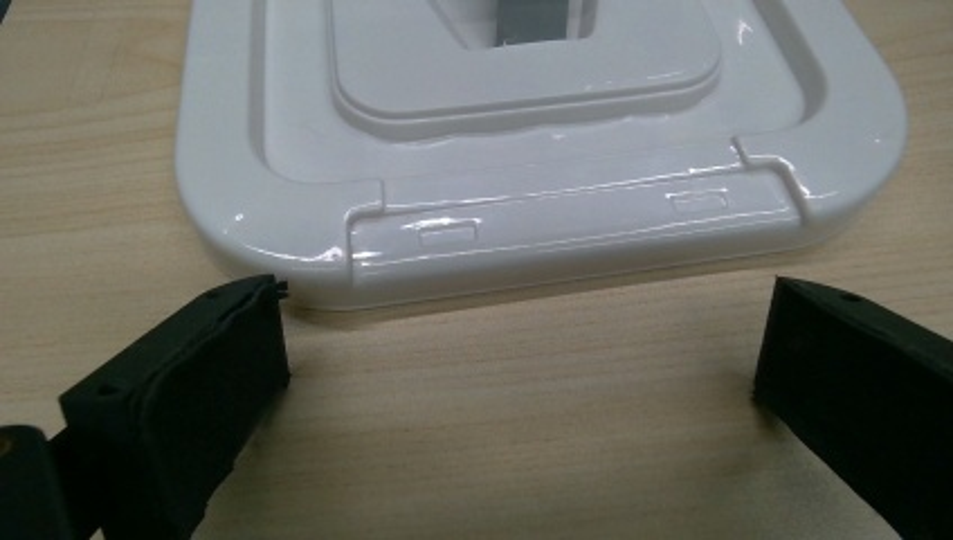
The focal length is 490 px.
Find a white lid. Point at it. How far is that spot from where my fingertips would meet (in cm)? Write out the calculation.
Where the fingertips would meet: at (518, 302), depth ≈ 11.4 cm
White lid: at (540, 169), depth ≈ 10.8 cm
Ahead = object depth − fingertip depth = 10.8 − 11.4 = -0.6 cm
Right of the fingertips ≈ 0.5 cm
Down from the fingertips ≈ -3.0 cm
Straight-line distance = √(ahead² + right² + down²) = √((-0.6)² + 0.5² + (-3.0)²) = 3.1 cm
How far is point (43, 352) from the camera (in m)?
0.10
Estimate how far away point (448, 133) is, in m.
0.12
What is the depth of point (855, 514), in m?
0.08
